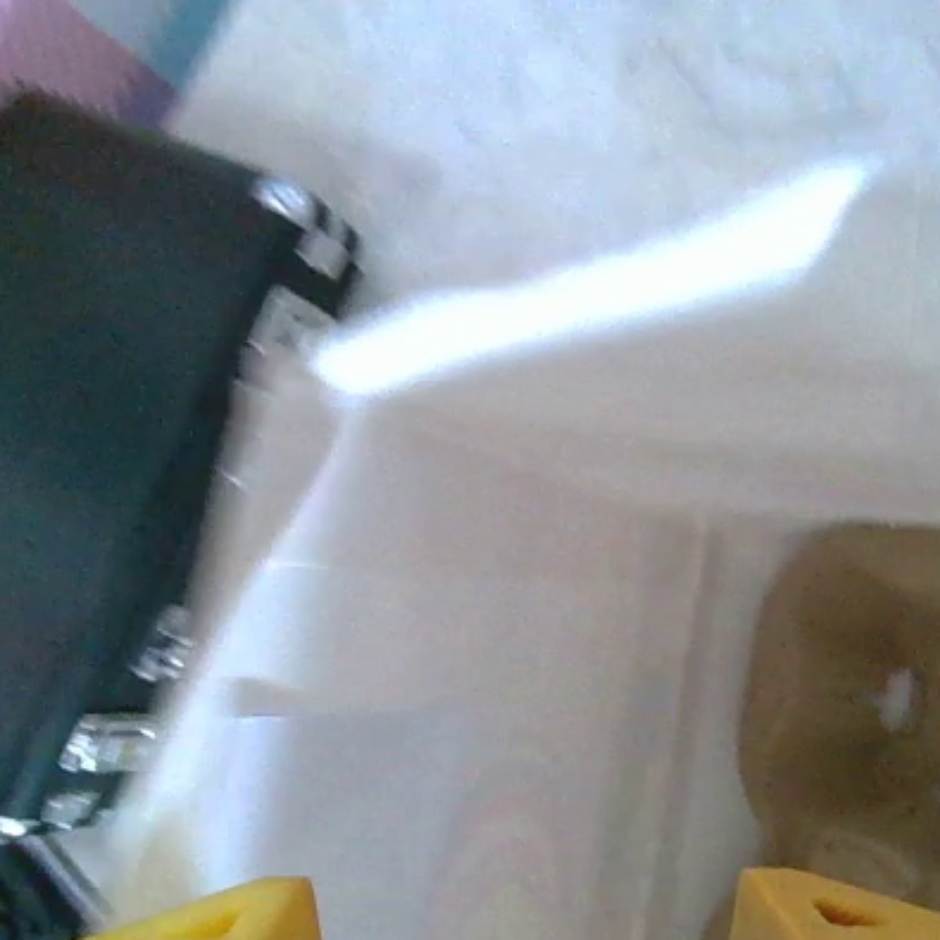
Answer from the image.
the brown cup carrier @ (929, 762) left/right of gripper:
right
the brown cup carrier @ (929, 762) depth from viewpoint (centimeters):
28.5
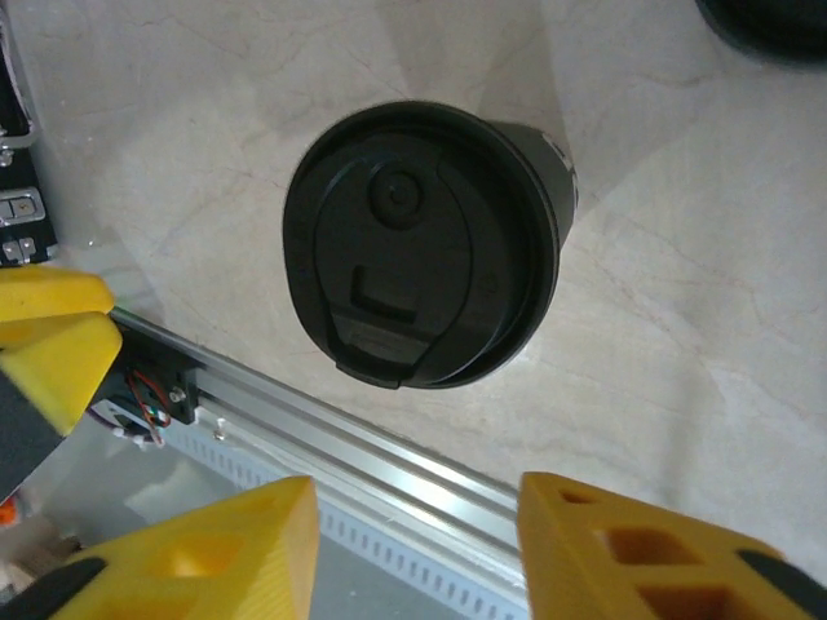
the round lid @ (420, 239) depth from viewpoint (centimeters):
13.8
